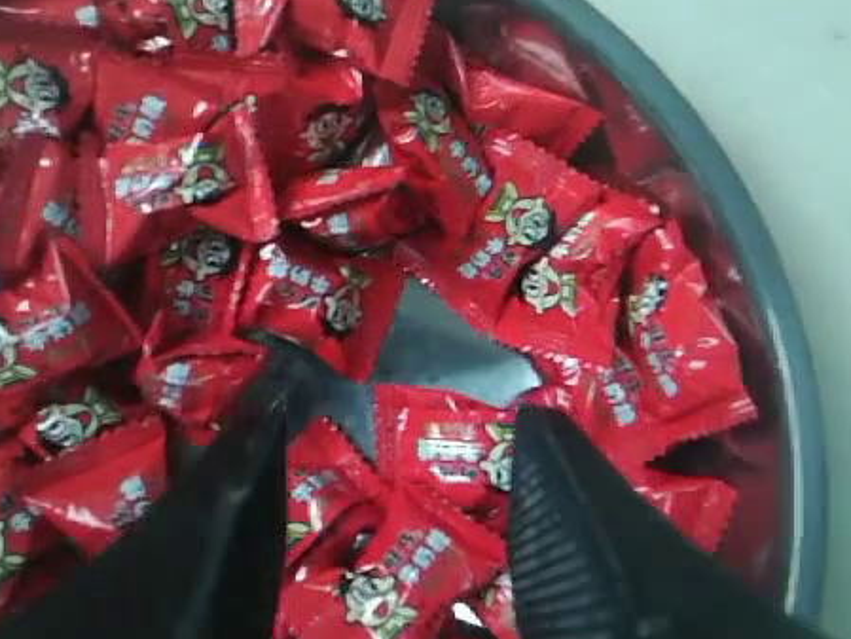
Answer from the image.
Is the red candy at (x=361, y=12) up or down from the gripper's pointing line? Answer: The gripper should go up.
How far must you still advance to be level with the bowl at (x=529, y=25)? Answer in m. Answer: Around 0.104 m forward.
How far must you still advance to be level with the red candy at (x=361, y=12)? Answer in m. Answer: Around 0.091 m forward.
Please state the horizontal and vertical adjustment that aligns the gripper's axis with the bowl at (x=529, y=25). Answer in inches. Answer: It's 1.1 in right and 1.6 in up.
